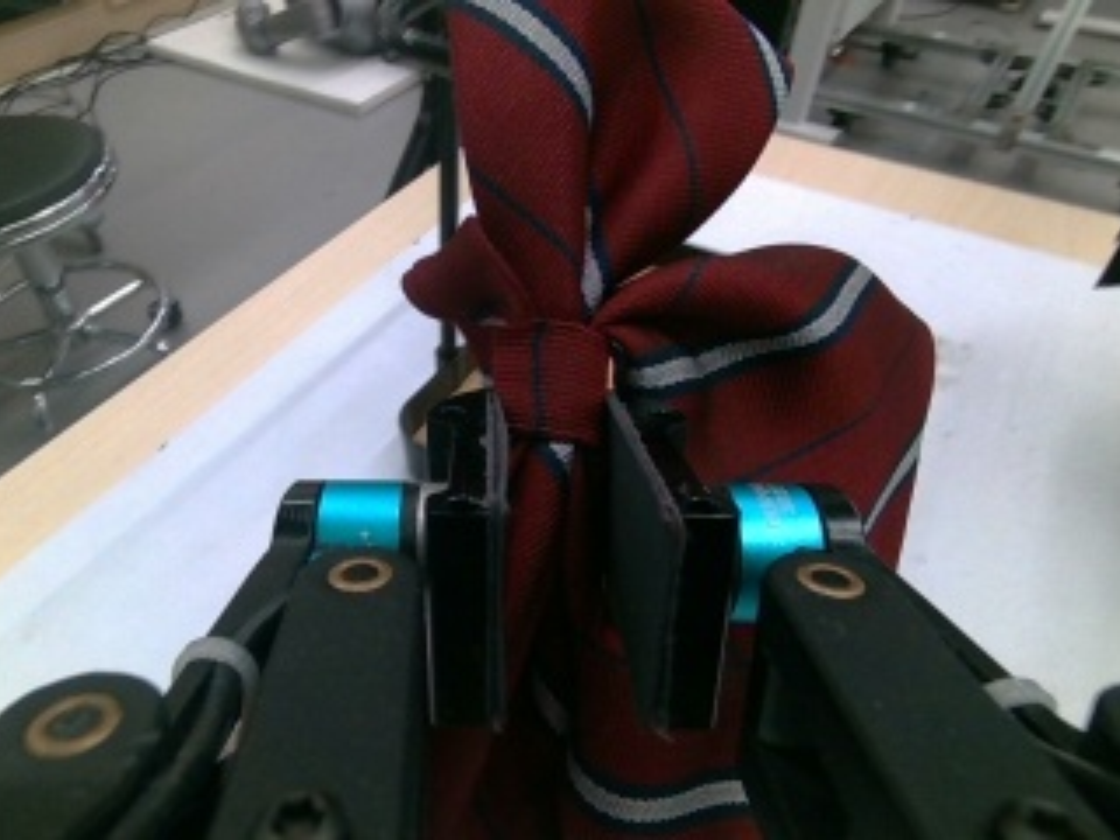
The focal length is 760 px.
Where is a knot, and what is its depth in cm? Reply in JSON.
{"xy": [551, 355], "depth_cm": 9.0}
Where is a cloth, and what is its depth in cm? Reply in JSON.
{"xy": [617, 92], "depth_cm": 9.3}
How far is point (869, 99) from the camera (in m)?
1.937
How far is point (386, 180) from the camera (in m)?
1.795
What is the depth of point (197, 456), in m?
0.351
